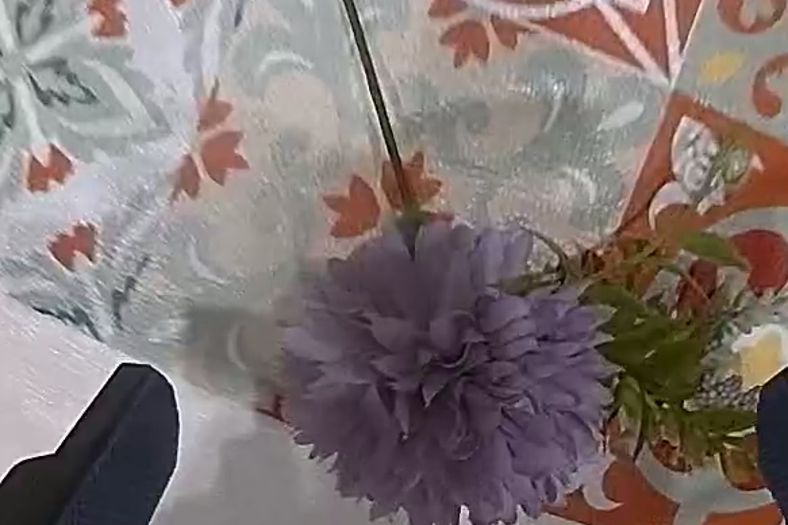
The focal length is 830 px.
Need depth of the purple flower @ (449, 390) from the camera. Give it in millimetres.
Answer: 127 millimetres
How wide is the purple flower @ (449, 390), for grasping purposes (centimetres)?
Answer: 5.6 centimetres
